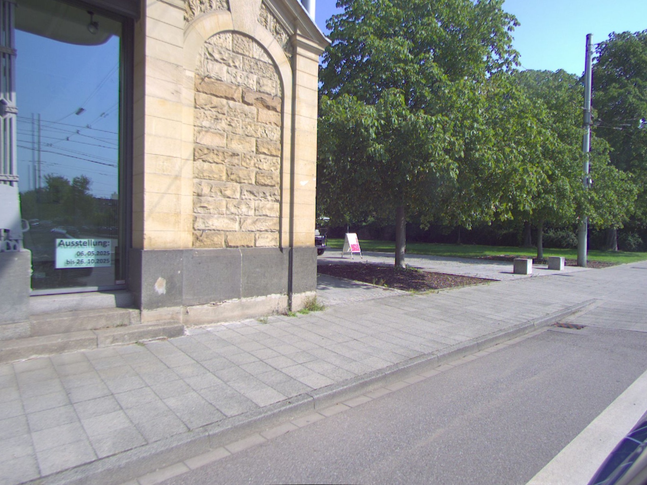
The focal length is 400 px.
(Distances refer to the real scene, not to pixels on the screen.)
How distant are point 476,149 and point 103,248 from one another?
28.3 feet

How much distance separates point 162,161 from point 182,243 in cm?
107

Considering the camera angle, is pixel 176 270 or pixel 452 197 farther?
pixel 452 197

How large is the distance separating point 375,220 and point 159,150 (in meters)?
23.8

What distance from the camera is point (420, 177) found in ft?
37.7

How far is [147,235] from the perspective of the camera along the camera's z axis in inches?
199

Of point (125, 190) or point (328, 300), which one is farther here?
point (328, 300)

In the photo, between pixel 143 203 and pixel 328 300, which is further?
pixel 328 300

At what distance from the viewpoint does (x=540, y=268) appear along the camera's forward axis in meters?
15.5

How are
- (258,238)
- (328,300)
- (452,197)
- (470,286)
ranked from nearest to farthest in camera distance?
(258,238) < (328,300) < (470,286) < (452,197)

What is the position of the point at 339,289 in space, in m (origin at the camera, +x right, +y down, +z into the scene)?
(0.35, 0.98, 8.74)

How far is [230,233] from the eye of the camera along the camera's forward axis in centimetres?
593

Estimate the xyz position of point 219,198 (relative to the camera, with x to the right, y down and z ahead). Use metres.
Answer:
(-1.51, -0.62, 5.81)

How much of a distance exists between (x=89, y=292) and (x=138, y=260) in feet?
2.22

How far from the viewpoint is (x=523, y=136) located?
1004 cm

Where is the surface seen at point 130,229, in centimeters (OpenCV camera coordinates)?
(-264, -16, 543)

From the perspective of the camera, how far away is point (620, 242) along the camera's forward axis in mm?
29040

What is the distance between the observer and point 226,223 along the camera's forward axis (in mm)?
5883

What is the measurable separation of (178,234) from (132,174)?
1033 mm

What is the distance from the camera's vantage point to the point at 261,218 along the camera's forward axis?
20.6 ft

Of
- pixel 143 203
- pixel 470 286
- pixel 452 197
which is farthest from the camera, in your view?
pixel 452 197

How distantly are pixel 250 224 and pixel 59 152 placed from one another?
5.30 meters

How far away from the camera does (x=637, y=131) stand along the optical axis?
82.6ft
